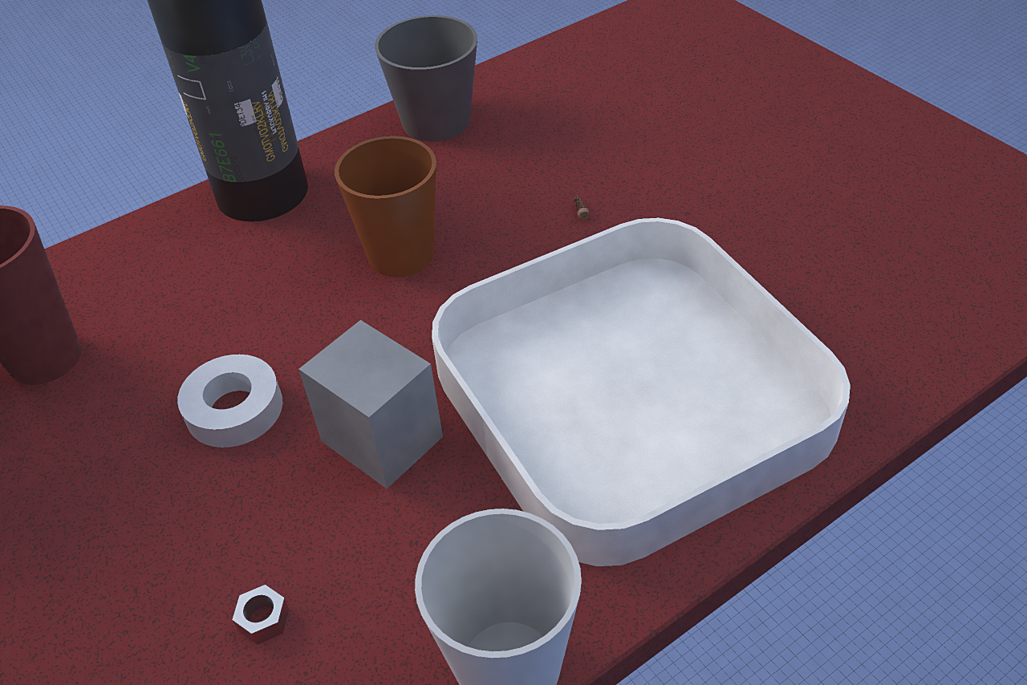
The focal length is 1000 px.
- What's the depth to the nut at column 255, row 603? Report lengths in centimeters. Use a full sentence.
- The distance between the lens and the nut at column 255, row 603 is 56.2 centimeters.
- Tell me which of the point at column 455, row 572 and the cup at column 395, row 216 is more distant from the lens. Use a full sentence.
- In this photo, of the point at column 455, row 572 and the cup at column 395, row 216, the more distant one is the cup at column 395, row 216.
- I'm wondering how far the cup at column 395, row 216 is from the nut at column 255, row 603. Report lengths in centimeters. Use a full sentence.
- The distance of the nut at column 255, row 603 from the cup at column 395, row 216 is about 27.8 centimeters.
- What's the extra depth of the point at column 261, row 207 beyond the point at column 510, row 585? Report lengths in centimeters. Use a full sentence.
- Compared with the point at column 510, row 585, the point at column 261, row 207 is farther from the lens by 26.6 centimeters.
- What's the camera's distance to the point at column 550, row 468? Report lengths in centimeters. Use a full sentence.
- The point at column 550, row 468 appears at a camera distance of 61.9 centimeters.
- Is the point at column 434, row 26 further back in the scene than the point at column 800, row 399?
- Yep.
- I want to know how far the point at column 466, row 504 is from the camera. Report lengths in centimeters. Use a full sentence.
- From the lens, the point at column 466, row 504 is about 60.7 centimeters away.
